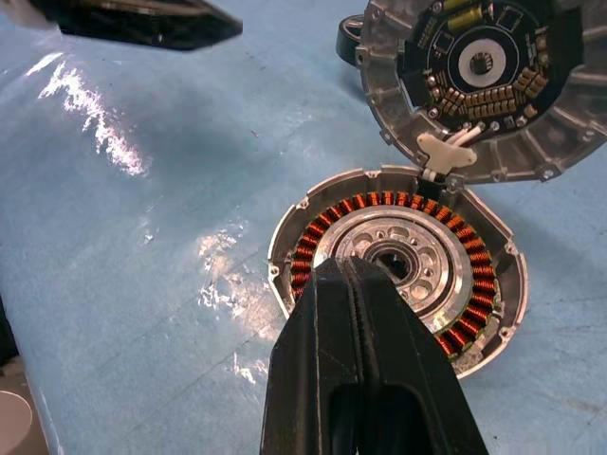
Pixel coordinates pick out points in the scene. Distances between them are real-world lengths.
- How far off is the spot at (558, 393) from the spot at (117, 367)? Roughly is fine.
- roughly 189 millimeters
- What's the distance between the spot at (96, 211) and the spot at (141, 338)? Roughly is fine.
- roughly 96 millimeters
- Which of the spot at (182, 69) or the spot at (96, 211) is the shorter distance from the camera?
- the spot at (96, 211)
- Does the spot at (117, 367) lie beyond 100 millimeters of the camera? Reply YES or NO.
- YES
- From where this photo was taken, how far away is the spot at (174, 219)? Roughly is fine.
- roughly 219 millimeters
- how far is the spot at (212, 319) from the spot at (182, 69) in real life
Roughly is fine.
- roughly 222 millimeters
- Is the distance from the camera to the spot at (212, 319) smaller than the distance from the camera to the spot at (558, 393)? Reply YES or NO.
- NO
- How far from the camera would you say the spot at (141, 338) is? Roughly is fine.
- roughly 180 millimeters
